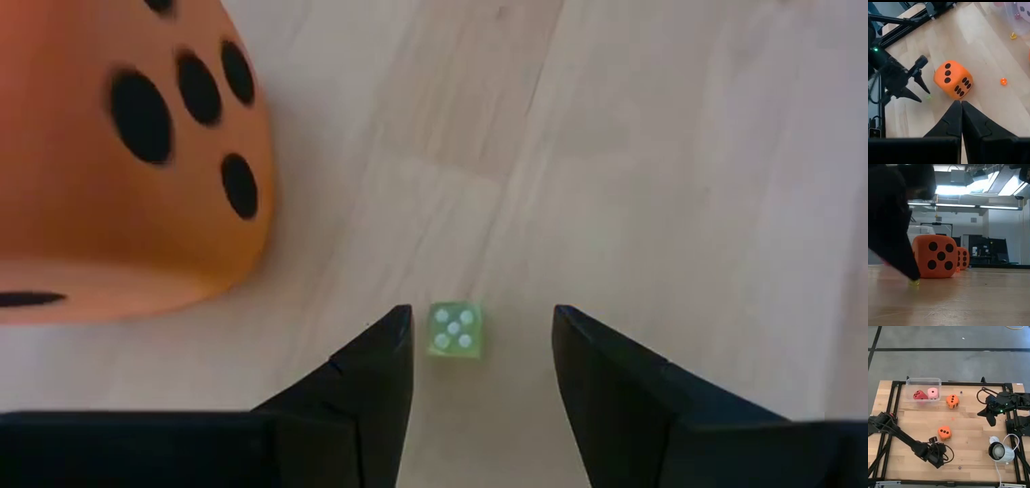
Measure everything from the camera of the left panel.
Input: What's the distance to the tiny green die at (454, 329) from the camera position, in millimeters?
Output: It's roughly 126mm from the lens.
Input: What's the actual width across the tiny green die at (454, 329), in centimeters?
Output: Around 1.5cm, I'd say.
